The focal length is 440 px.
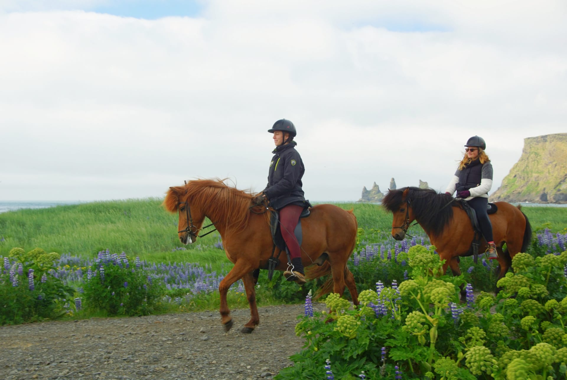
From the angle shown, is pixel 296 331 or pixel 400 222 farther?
pixel 400 222

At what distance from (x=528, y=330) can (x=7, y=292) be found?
722cm

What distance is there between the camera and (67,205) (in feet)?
82.2

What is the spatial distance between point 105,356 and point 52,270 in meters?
6.22

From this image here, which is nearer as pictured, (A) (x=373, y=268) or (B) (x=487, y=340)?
(B) (x=487, y=340)

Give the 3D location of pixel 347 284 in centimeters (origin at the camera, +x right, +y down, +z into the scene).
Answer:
(102, 151, 695)

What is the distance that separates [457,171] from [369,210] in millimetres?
11912

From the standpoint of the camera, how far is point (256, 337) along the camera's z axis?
5883mm

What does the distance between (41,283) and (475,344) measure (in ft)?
21.9

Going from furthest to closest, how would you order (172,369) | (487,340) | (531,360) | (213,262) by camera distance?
(213,262) → (172,369) → (487,340) → (531,360)

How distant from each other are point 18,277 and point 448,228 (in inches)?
287

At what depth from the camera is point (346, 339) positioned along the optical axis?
12.3 feet

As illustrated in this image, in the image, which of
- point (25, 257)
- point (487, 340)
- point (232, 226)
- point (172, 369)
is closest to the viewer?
point (487, 340)

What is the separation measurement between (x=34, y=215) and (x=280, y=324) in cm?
1923

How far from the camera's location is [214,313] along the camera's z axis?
7.60m

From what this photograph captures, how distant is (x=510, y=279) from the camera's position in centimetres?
411

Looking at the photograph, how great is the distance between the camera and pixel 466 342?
3.71 meters

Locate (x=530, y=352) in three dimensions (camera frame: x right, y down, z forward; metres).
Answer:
(1.61, 1.06, 2.84)

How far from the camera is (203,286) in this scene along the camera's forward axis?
875 cm

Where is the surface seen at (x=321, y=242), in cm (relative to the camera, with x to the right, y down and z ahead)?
(56, 77, 646)

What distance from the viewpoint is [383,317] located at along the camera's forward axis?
3.80 metres

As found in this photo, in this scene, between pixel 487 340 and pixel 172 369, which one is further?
pixel 172 369

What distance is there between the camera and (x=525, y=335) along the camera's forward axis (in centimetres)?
410
